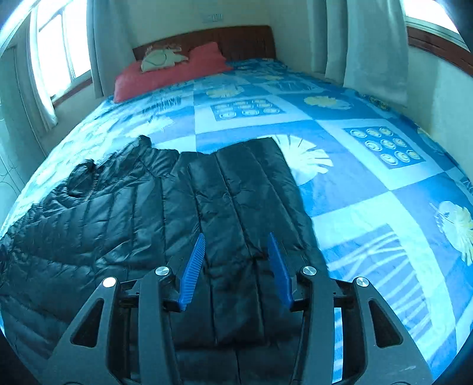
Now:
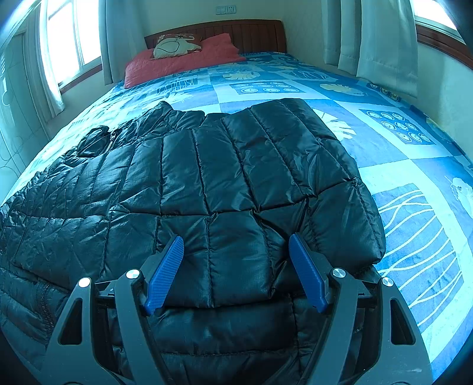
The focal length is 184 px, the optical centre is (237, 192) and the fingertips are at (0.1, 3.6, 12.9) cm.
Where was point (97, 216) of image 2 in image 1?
[87, 267]
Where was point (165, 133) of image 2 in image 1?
[141, 176]
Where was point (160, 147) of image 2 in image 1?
[134, 199]
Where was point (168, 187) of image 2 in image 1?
[137, 243]
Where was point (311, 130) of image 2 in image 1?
[271, 179]
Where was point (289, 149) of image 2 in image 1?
[245, 204]
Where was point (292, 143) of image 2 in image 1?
[248, 197]
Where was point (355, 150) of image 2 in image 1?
[326, 189]
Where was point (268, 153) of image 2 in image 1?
[224, 209]
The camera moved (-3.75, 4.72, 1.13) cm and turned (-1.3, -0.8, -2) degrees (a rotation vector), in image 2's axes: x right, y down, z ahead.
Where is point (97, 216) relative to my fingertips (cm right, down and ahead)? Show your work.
Match in image 1: (87, 267)
Lens distortion: too large to triangulate
Estimated depth ~ 13.1 cm
Right of the camera ~ -12.9 cm
Down from the camera ~ 2.2 cm
Offset = (right, down, depth) - fingertips = (-12.9, 2.2, 13.1) - (0.1, 3.6, 12.9) = (-13.0, -1.4, 0.2) cm
Between the fingers? no
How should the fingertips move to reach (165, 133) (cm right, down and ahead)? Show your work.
Match in image 1: (141, 176)
Lens distortion: too large to triangulate
Estimated depth ~ 23.3 cm
Right of the camera ~ -10.0 cm
Down from the camera ~ -8.2 cm
Offset = (right, down, depth) - fingertips = (-10.0, -8.2, 23.3) - (0.1, 3.6, 12.9) = (-10.1, -11.8, 10.4) cm
Between the fingers? no
